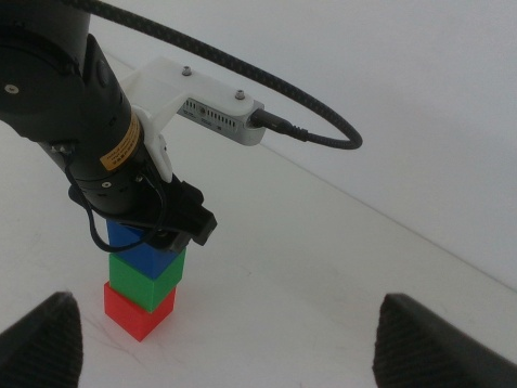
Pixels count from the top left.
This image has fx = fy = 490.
<question>Relative to the gripper, how far over to the left or right is the green cube? In centimetres, please. Positive means right.</question>
<answer>-6.2</answer>
<question>find the forward offset of the green cube from the fingertips along the approach axis
In centimetres, please.</question>
<answer>27.7</answer>
